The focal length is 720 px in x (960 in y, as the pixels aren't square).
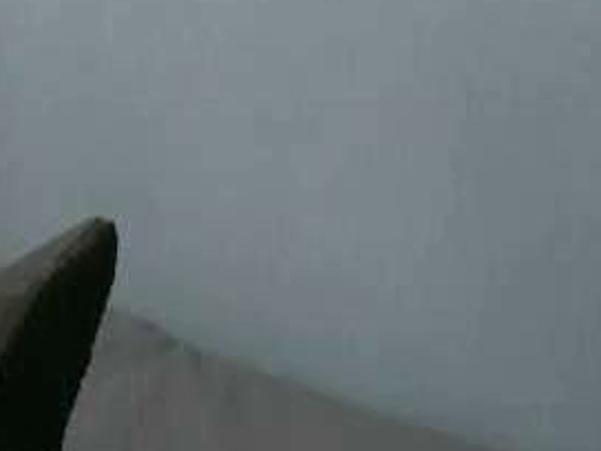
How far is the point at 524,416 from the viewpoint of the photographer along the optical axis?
0.584m

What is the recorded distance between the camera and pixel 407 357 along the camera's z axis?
0.607 metres

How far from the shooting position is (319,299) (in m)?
0.622

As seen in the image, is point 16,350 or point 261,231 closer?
point 16,350

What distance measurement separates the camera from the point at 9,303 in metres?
0.100

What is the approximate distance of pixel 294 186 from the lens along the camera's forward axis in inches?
23.61

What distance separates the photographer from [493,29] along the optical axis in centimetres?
50.7

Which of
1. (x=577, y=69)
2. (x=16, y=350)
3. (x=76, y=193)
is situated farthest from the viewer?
(x=76, y=193)

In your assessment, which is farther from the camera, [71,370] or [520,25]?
[520,25]

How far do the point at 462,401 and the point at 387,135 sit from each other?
0.183m

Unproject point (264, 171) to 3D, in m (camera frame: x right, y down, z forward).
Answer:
(-0.030, -0.033, 0.607)

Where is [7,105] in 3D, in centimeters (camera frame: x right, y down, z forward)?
(-27.0, -8.3, 68.0)

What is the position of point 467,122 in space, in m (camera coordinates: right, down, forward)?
(0.124, -0.057, 0.532)

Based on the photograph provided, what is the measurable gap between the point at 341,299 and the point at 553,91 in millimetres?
217

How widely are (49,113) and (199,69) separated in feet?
0.528

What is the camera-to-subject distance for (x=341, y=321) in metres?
0.621

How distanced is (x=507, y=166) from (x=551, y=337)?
11.0 cm

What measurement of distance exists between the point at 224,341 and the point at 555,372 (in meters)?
0.295

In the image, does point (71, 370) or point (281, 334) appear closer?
point (71, 370)

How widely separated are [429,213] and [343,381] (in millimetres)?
148

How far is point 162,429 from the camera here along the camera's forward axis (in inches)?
22.15

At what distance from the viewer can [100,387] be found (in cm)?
59.4

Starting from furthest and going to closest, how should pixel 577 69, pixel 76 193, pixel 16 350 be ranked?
pixel 76 193
pixel 577 69
pixel 16 350
